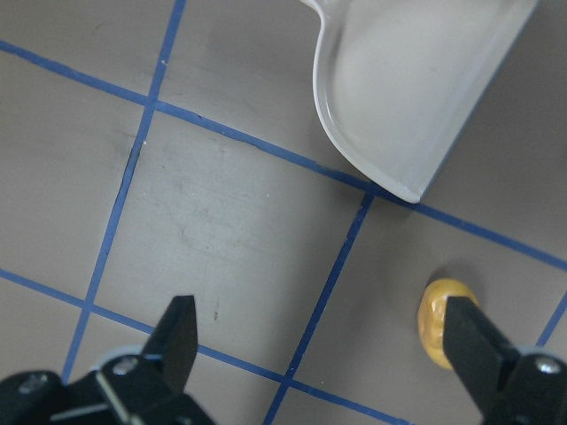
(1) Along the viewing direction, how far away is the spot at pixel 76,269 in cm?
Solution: approx. 44.1 centimeters
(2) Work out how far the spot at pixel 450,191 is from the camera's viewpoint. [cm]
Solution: approx. 42.0 centimeters
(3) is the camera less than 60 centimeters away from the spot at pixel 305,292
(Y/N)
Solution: Y
